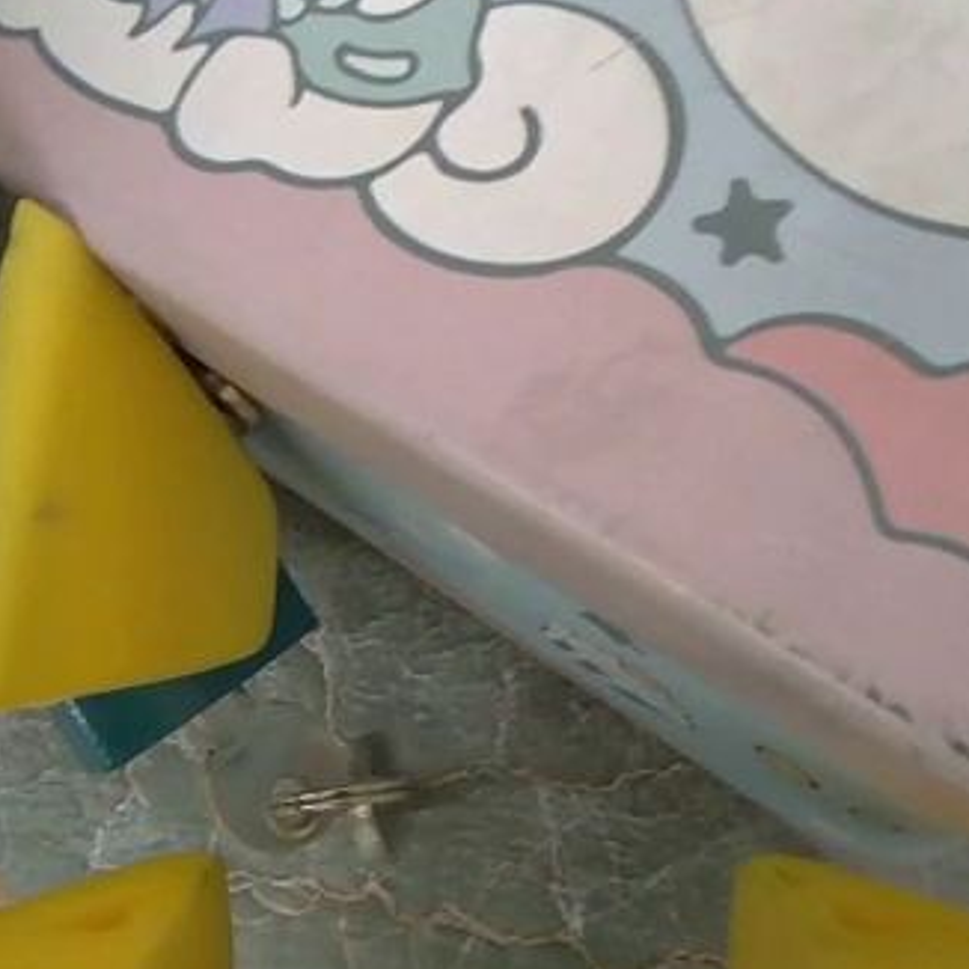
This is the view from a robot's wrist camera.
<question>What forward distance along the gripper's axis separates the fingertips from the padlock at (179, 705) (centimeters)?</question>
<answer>The padlock at (179, 705): 1.6 cm.</answer>
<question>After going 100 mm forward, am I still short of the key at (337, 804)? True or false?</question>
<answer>false</answer>
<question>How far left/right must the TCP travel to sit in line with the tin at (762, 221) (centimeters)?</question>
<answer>Something like 1.7 cm right.</answer>
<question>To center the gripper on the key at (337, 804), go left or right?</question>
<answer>For the key at (337, 804), it's left.</answer>
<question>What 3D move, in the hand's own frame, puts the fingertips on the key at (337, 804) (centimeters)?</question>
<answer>Go 1.9 cm left, 3.3 cm down and 5.0 cm forward.</answer>
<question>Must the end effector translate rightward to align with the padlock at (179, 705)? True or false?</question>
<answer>false</answer>
